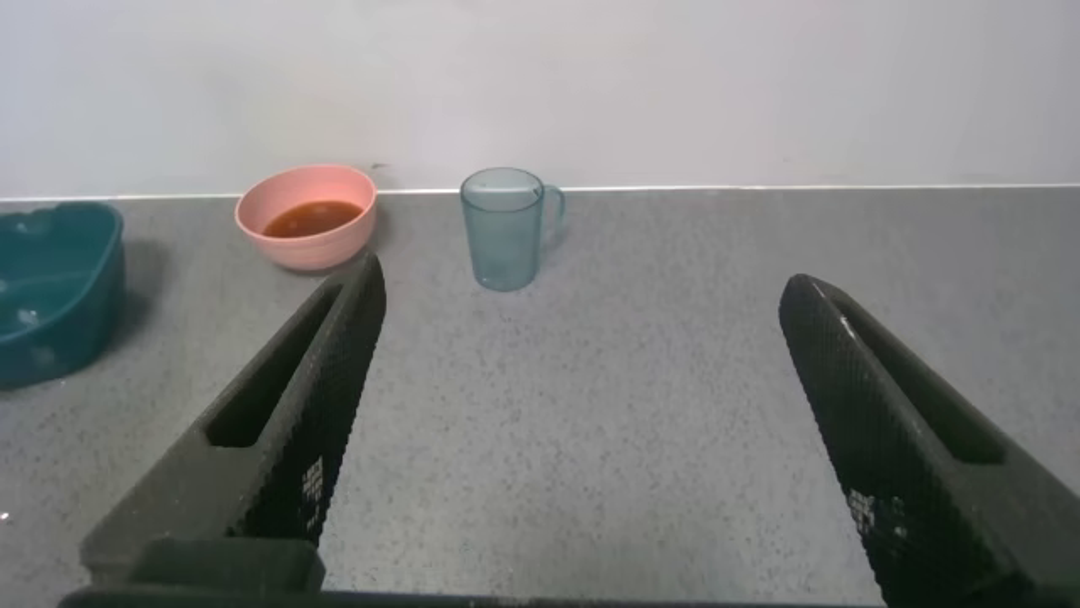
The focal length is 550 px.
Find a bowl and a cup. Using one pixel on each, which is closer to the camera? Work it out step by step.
Bowl: at (304, 215), depth ≈ 63.7 cm
Cup: at (505, 228), depth ≈ 53.3 cm
Compare the depths: 53.3 < 63.7
Answer: cup
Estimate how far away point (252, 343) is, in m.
0.545
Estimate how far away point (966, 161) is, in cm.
73.2
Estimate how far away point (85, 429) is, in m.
0.474
